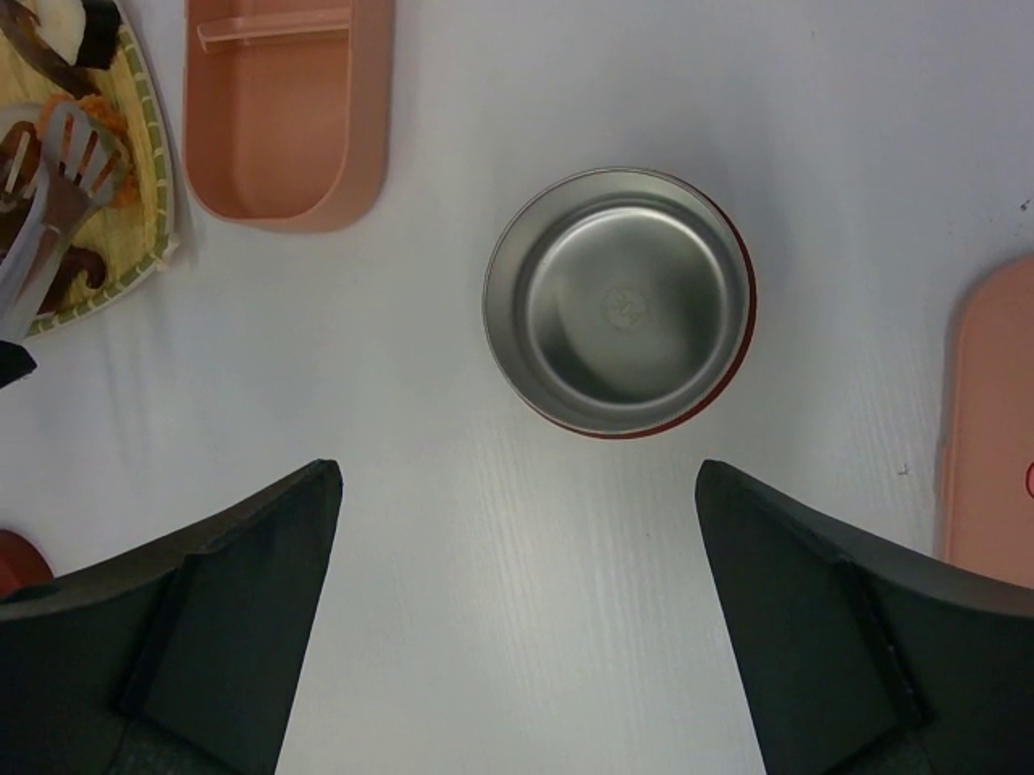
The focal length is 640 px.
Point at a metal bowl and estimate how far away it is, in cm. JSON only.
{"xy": [622, 294], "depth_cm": 30.4}
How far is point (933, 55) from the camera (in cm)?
26.7
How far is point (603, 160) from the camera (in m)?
0.310
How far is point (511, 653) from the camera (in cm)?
33.9
